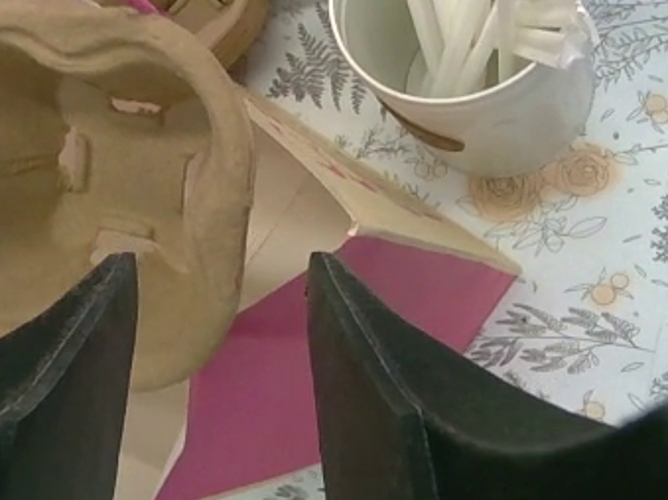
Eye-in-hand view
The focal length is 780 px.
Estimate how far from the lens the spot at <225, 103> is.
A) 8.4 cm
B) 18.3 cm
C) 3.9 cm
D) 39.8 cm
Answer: B
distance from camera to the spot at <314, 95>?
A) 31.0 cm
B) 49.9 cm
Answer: B
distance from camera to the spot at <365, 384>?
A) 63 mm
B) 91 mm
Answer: B
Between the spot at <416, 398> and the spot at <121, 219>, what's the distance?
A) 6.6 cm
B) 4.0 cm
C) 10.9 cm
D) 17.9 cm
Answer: D
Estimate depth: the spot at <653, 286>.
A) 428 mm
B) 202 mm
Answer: A
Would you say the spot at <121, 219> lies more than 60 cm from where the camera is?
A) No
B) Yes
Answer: A
